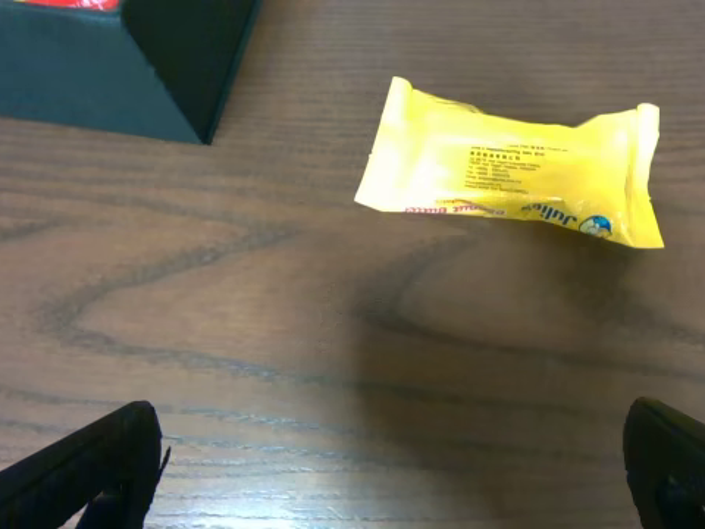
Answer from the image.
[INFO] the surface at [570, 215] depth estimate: 0.19 m
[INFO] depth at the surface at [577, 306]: 0.20 m
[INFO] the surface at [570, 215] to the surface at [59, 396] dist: 0.22 m
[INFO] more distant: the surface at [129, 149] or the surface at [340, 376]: the surface at [129, 149]
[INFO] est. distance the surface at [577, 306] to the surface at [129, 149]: 0.22 m
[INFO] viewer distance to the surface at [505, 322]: 0.20 m
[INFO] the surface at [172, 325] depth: 0.21 m
